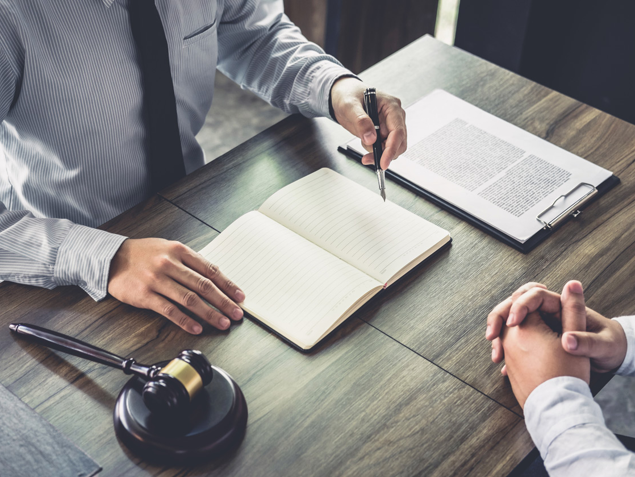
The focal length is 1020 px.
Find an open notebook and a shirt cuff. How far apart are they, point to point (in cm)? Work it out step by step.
Open notebook: at (320, 253), depth ≈ 114.8 cm
Shirt cuff: at (559, 410), depth ≈ 99.5 cm
Difference across the image ≈ 27.4 cm
Depth difference = 114.8 - 99.5 = 15.3 cm
Total distance = sqrt(difference across the image^2 + depth difference^2) = sqrt(27.4^2 + 15.3^2) = 31.4 cm
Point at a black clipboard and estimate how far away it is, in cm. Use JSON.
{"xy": [491, 229], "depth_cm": 119.5}
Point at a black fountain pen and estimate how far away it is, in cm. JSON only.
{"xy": [376, 144], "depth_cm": 123.6}
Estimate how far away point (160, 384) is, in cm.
95.4
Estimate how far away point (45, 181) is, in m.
1.272
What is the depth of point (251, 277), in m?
1.126
